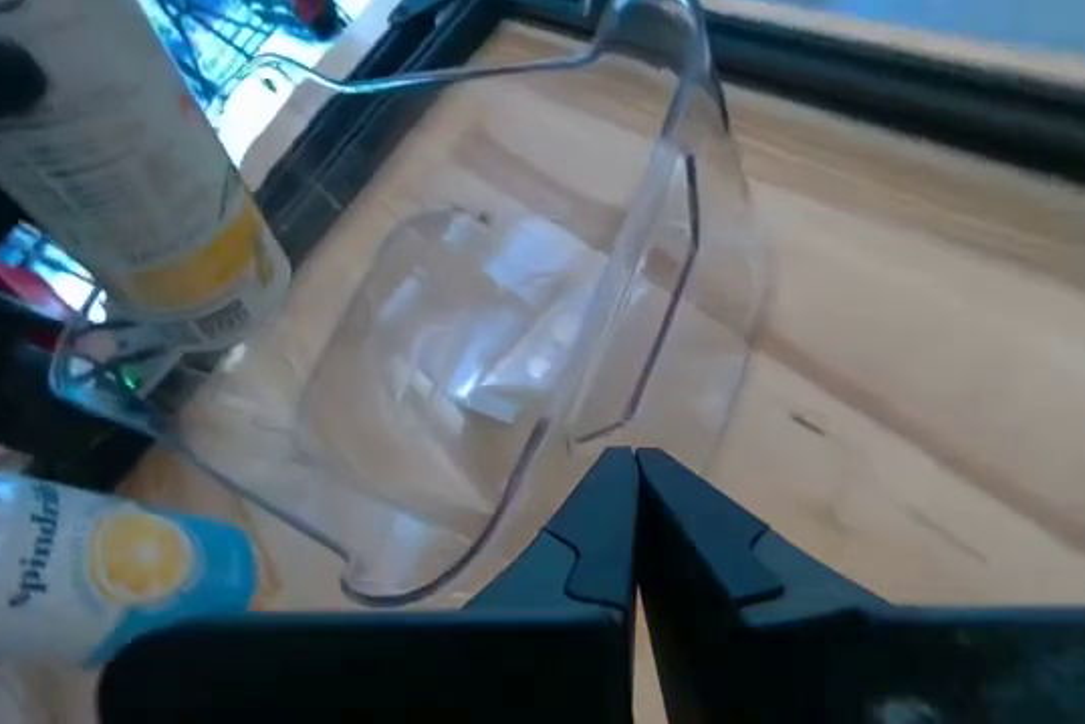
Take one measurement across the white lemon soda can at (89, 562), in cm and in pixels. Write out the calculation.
Actual size ≈ 6.6 cm
Edges: (88, 664), (90, 493)
Size in pixels = √((90 - 88)² + (664 - 493)²) = 171 px
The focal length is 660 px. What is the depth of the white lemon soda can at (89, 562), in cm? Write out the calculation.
Depth = focal length · actual size / size in pixels = 660 · 6.6 / 171 = 25.5 cm
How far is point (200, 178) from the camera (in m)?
0.196
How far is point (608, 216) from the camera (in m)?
0.293
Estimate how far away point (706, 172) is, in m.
0.275
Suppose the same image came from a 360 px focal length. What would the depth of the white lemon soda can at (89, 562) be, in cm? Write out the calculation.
Depth = focal length · actual size / size in pixels = 360 · 6.6 / 171 = 13.9 cm
